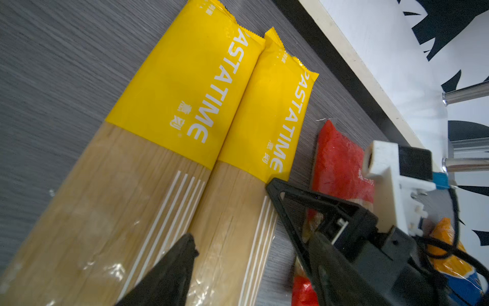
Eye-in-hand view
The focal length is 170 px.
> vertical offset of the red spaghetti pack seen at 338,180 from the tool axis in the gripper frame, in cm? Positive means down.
3.7
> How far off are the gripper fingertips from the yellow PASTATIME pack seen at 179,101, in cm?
10.9
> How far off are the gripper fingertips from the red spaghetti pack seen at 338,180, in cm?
15.4
